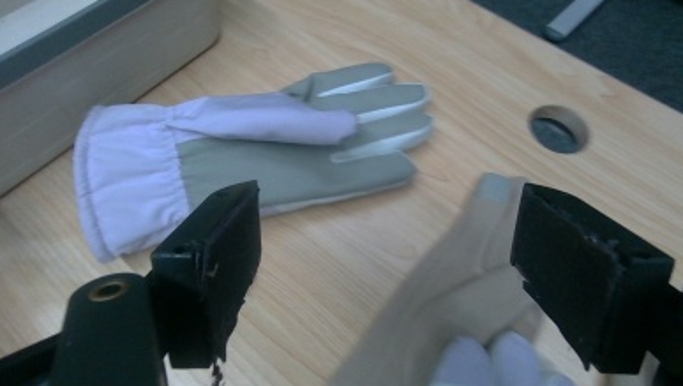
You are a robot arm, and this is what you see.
**Question:** Could you estimate how far the surface at 214,316 is from the camera? Answer in mm. No need to be exact.
**Answer:** 71 millimetres

**Question:** From the viewpoint of this shot, is the surface at 182,36 under 230 millimetres away?
**Answer:** no

**Question:** Is the surface at 486,145 further away from the camera than the surface at 221,159?
**Answer:** yes

**Question:** Is the surface at 477,154 less than 100 millimetres from the camera?
**Answer:** no

